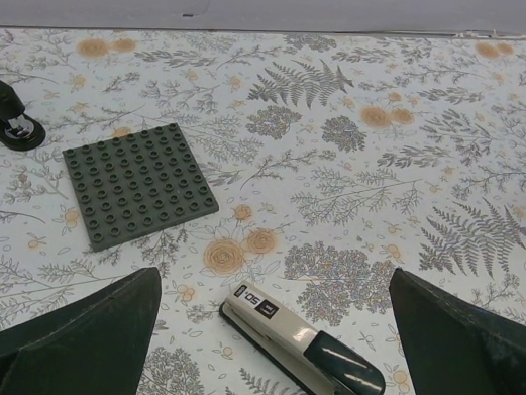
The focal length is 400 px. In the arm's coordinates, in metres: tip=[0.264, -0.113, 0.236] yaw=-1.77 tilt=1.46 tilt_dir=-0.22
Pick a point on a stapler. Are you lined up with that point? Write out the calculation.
Stapler: at (338, 378)
Spot straight below the gripper: (234, 393)
Gap right in the picture ≈ 0.072 m
Gap up in the picture ≈ 0.002 m
Picture right, in the arm's axes = (cos(yaw), sin(yaw)) = (cos(-1.77), sin(-1.77)) = (-0.198, -0.980)
Picture up, in the arm's axes = (-sin(yaw), cos(yaw)) = (0.980, -0.198)
Move = gap right · picture right + gap up · picture up = 0.072 · (-0.198, -0.980) + 0.002 · (0.980, -0.198) = (-0.012, -0.071) m
New position = tip + move = (0.264, -0.113) + (-0.012, -0.071) = (0.252, -0.184) m
Length of the move = √((-0.012)² + (-0.071)²) = 0.072 m
Lined up (within 0.02 m)? 0.072 ≥ 0.02, so no
